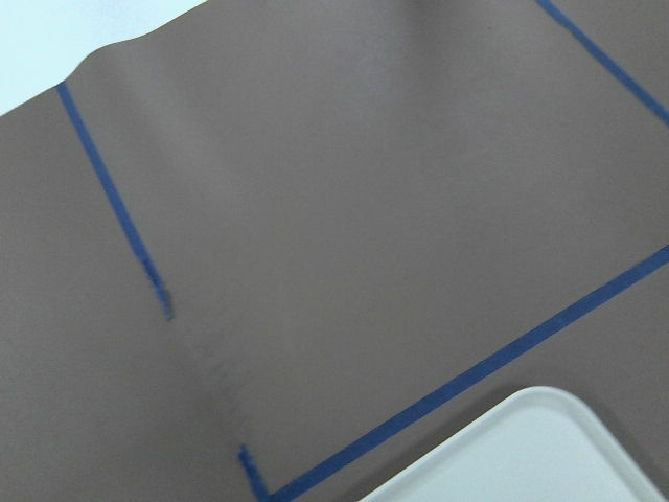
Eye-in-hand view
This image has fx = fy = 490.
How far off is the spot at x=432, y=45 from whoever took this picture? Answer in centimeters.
about 40.7 centimeters
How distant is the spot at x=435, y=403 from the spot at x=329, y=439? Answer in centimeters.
about 7.3 centimeters
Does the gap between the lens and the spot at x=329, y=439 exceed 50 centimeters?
no
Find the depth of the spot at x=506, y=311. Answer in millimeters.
about 332 millimeters
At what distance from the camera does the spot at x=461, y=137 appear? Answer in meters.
about 0.377 meters
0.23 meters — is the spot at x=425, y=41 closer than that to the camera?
no
